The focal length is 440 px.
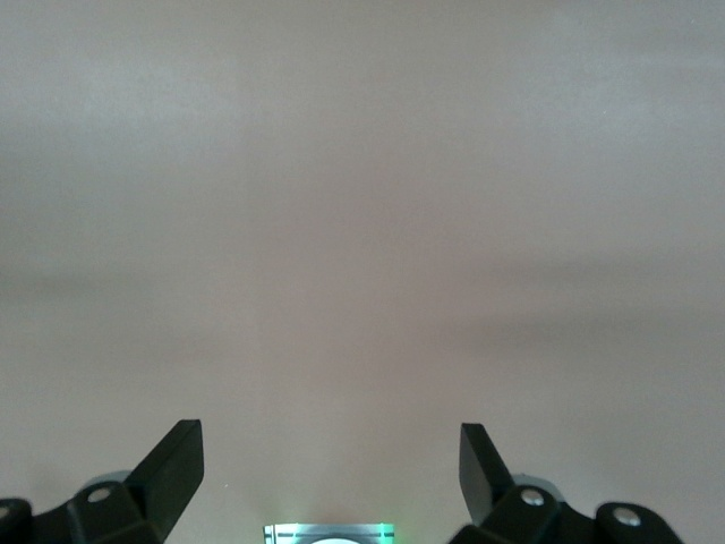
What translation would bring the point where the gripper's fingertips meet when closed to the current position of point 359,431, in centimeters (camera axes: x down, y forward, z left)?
(15.9, 44.3, -0.3)

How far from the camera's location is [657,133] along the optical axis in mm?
511

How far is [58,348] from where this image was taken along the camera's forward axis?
58.2 centimetres

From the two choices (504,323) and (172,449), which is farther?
(504,323)

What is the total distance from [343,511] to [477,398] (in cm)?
26.2

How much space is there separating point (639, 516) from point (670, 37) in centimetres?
57.8

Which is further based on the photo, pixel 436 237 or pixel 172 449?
pixel 436 237

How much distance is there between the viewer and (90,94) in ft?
1.660

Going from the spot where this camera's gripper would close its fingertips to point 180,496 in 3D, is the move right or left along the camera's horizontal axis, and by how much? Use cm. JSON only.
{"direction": "left", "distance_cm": 4.6}

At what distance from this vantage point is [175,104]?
50.8 centimetres

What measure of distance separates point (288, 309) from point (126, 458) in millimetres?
331

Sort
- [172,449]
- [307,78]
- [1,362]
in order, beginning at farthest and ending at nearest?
[1,362]
[307,78]
[172,449]

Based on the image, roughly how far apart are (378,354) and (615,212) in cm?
34.4

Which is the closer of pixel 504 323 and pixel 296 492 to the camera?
pixel 504 323

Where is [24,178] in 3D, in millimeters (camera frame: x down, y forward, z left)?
(-116, 529, 416)

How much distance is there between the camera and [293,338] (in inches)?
22.65

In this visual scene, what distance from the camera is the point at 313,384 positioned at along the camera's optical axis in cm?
59.1

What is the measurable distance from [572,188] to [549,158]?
0.047 meters

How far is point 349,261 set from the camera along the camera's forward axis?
1.806ft

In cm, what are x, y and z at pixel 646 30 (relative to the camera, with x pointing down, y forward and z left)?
(-27.2, 48.5, -31.4)

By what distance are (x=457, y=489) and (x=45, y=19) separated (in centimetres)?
78.3

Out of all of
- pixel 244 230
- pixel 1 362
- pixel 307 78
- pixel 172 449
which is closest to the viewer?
pixel 172 449

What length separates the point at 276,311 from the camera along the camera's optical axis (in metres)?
0.567

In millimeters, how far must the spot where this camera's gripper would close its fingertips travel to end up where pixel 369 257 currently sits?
394

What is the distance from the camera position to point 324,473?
62.5cm

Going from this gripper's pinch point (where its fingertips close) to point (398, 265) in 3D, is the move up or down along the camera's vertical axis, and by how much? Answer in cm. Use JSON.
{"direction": "up", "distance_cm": 7.0}

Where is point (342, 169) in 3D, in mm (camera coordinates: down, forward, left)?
(-125, 524, 27)
